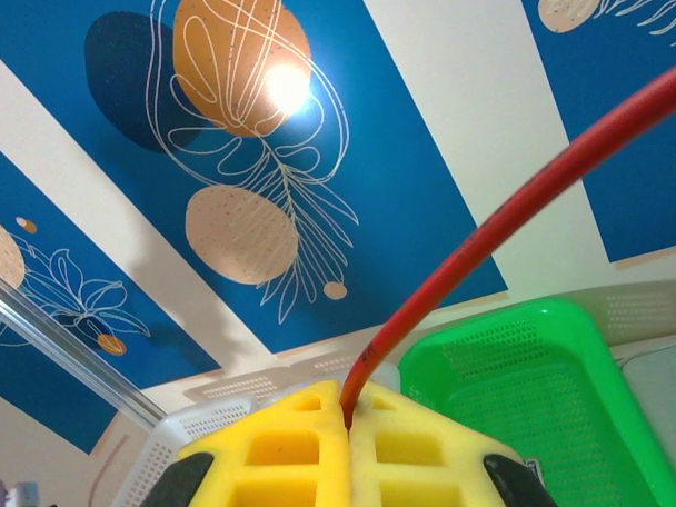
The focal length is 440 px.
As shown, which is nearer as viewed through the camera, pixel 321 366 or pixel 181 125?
pixel 181 125

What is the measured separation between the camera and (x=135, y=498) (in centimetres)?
76.3

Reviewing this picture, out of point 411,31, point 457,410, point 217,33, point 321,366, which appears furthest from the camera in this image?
point 321,366

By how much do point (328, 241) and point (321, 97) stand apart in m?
0.197

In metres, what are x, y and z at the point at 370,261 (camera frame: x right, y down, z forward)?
(0.045, 0.011, 0.603)

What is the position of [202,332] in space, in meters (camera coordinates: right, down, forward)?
(-0.240, 0.141, 0.780)

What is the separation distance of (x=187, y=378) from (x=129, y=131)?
525 mm

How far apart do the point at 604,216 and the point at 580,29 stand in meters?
0.210

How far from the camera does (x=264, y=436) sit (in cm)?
7.2

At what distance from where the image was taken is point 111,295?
0.762 m

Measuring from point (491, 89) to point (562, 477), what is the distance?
43.5 cm

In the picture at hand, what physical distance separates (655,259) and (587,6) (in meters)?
0.308

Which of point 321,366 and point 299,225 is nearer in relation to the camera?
point 299,225

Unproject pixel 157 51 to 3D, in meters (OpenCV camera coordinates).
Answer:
(-0.200, -0.223, 0.480)

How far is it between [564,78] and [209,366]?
2.427ft

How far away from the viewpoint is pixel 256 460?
0.070 meters

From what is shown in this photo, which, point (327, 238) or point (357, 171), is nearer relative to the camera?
point (357, 171)

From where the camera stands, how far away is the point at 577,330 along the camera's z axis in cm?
53.1

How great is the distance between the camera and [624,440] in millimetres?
448

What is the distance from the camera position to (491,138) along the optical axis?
0.463 m

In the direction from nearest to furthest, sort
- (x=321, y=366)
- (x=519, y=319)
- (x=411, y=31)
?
(x=411, y=31), (x=519, y=319), (x=321, y=366)

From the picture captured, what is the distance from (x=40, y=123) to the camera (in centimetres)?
57.0

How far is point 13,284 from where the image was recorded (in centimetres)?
79.8
